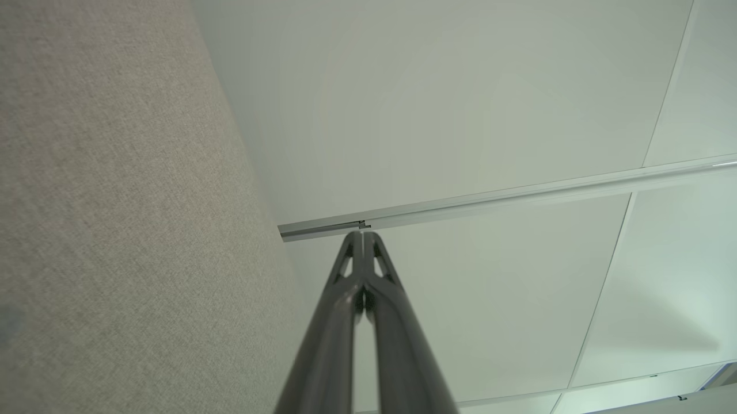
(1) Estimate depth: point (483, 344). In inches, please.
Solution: The depth is 42.0 in.
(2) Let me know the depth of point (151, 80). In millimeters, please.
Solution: Point (151, 80) sits about 218 mm away.
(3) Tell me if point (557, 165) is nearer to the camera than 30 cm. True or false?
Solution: False
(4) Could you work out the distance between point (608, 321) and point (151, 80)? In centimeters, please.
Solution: 145.5 cm or so.
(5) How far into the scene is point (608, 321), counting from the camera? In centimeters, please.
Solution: Point (608, 321) sits about 104.0 cm away.
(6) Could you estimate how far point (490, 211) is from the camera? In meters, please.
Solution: 0.789 m.
